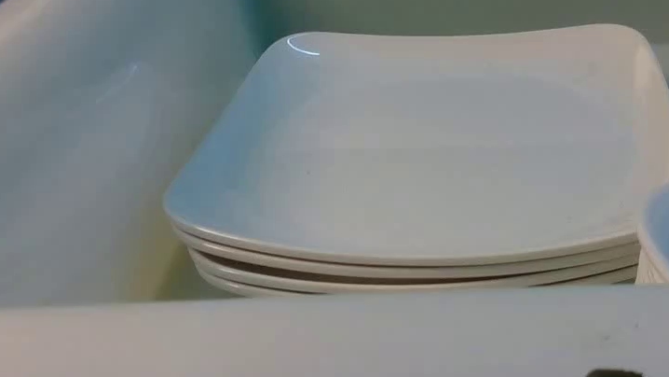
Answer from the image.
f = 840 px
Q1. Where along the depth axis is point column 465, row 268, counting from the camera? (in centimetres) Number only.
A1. 31.3

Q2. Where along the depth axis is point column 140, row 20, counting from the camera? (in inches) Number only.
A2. 16.4

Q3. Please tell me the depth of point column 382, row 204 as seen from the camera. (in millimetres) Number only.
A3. 368

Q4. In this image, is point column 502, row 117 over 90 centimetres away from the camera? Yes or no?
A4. No.

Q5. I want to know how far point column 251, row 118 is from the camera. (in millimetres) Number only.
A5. 449

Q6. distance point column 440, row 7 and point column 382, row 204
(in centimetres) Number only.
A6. 24.8

